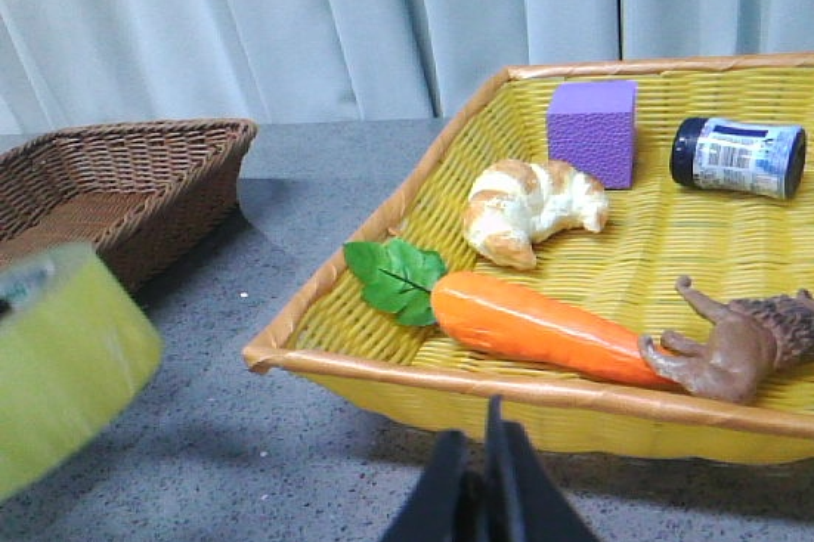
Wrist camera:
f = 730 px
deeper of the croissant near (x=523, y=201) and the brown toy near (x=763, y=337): The croissant.
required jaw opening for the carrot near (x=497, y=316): 1.3 inches.
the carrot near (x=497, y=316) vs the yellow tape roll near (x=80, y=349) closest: The yellow tape roll.
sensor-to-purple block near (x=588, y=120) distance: 20.0 inches.
